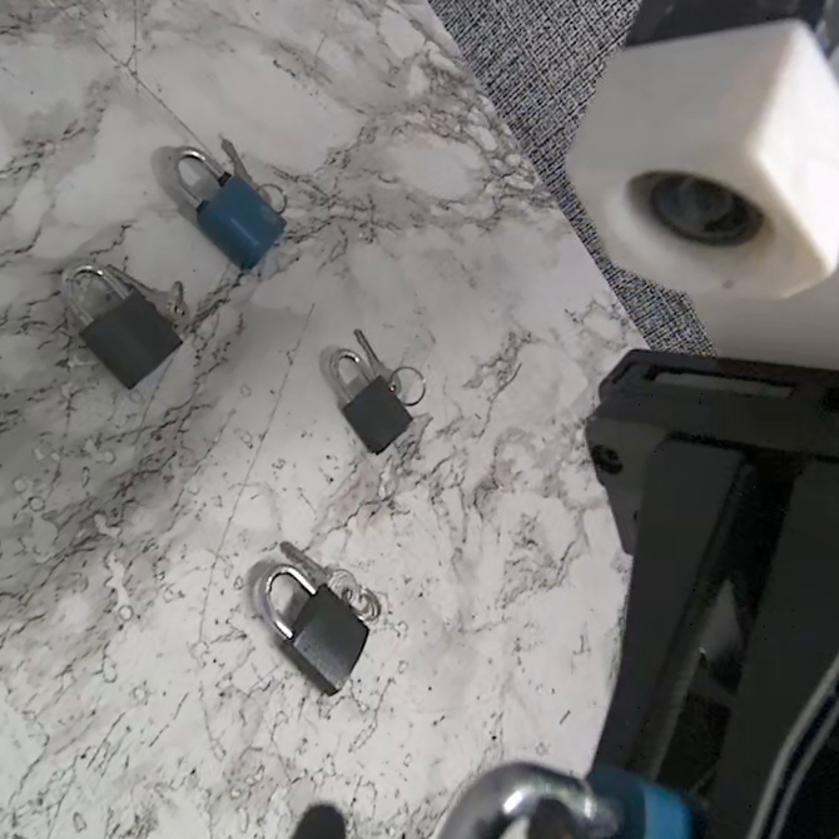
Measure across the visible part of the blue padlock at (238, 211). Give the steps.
Physical size: about 6.7 cm
Opposite edges: (181, 149), (271, 247)
Apparent size = sqrt((271 - 181)^2 + (247 - 149)^2) = 133 px
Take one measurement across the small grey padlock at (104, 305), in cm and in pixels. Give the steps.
Physical size: about 5.4 cm
Opposite edges: (72, 268), (157, 366)
Apparent size = sqrt((157 - 72)^2 + (366 - 268)^2) = 130 px
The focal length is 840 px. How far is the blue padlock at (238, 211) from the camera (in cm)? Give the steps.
Distance = focal length * physical size / apparent size = 840 * 6.7 / 133 = 42.3 cm
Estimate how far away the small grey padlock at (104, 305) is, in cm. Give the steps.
Distance = focal length * physical size / apparent size = 840 * 5.4 / 130 = 34.9 cm
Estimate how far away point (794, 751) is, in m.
0.128
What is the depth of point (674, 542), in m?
0.154
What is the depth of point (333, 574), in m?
0.369
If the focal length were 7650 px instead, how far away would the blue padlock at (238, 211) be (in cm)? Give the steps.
Distance = focal length * physical size / apparent size = 7650 * 6.7 / 133 = 385.4 cm
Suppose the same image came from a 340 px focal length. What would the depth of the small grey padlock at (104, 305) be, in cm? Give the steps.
Distance = focal length * physical size / apparent size = 340 * 5.4 / 130 = 14.1 cm
